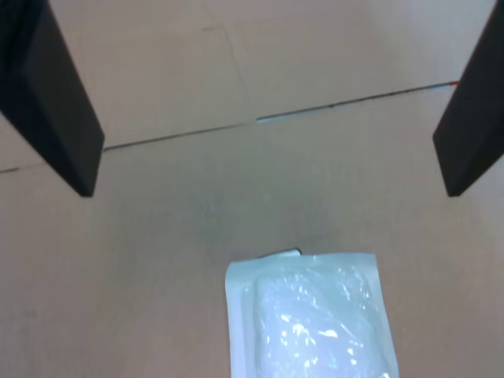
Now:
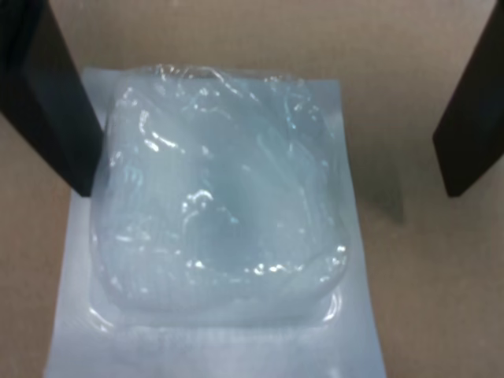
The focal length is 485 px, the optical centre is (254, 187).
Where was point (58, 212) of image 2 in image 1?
[220, 348]
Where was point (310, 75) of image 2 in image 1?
[354, 242]
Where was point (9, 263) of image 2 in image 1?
out of view
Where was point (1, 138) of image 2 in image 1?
[182, 303]
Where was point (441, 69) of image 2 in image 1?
[437, 230]
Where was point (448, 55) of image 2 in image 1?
[442, 218]
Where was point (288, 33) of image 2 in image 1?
[338, 212]
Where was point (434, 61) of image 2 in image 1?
[432, 223]
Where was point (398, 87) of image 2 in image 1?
[410, 246]
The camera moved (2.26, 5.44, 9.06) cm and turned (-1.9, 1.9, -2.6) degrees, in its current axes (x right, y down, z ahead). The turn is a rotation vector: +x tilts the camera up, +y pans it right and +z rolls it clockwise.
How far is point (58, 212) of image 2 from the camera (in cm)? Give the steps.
In image 1: (220, 348)
Lens distortion: small
With the camera's turn undone = (220, 348) rotated by (1.9, -1.9, 2.6) degrees = (197, 329)
Shift in x = 197 - 58 = 139 px
Pixels from centre = 197 - 254 = -57 px
Depth = (focal length * move right - pixels from centre * move ahead) / shift = (485 * 2.26 - (-57) * 9.06) / 139 = (1096.1 - (-516.42)) / 139 = 1612.52 / 139 = 11.6 cm
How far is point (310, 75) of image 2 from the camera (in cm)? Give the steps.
In image 1: (354, 242)
Lens distortion: small
With the camera's turn undone = (354, 242) rotated by (1.9, -1.9, 2.6) degrees = (335, 230)
Shift in y = 230 - 75 = 155 px
Pixels from centre = 230 - 187 = 43 px
Depth = (focal length * move down - pixels from centre * move ahead) / shift = (485 * 5.44 - 43 * 9.06) / 155 = (2638.4 - 389.58) / 155 = 2248.82 / 155 = 14.5 cm
